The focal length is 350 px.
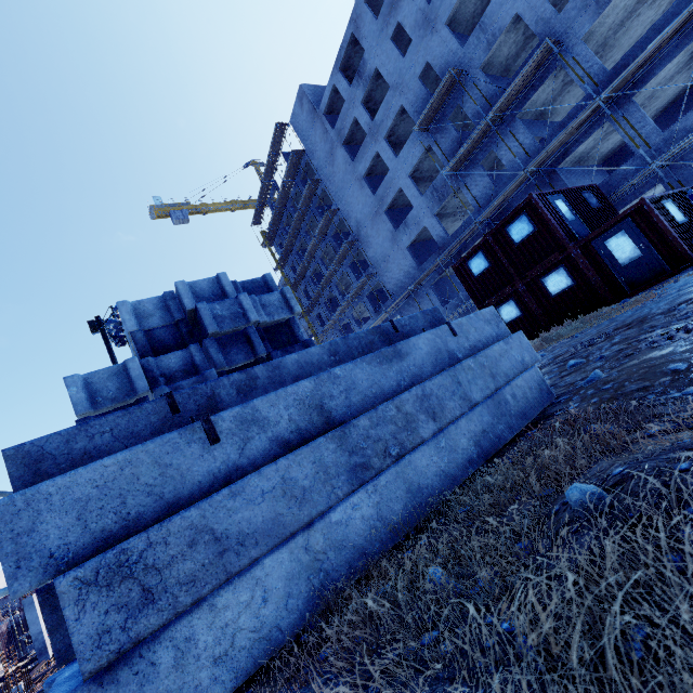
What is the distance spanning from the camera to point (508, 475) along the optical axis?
6.21 feet

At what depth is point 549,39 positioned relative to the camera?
55.4 ft

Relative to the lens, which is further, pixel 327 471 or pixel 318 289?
pixel 318 289

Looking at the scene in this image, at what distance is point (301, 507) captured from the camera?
189cm

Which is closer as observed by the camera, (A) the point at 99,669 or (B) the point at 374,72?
(A) the point at 99,669

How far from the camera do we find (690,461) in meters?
1.03

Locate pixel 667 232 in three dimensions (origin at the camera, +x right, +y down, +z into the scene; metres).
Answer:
(9.95, -3.54, 10.73)

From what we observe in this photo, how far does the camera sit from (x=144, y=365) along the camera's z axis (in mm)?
3438

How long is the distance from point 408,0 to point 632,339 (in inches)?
1175

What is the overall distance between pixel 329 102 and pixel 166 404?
1532 inches

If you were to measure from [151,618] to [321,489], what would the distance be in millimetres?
913

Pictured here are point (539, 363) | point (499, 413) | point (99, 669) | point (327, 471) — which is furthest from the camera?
point (539, 363)

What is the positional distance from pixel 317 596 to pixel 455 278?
32.6 metres

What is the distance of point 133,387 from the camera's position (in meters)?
3.25

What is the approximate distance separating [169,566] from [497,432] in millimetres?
2459

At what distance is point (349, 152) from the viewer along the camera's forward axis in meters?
33.2

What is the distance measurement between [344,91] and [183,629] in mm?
37176

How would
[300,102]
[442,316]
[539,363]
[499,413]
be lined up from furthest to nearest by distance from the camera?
[300,102] → [539,363] → [442,316] → [499,413]

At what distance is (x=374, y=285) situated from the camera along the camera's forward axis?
35.2 meters

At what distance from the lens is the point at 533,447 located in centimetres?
217

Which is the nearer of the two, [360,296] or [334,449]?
[334,449]

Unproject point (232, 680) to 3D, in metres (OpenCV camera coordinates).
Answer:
(-0.48, 1.42, 1.47)

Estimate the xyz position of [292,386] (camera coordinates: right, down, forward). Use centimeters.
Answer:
(-35, 26, 224)
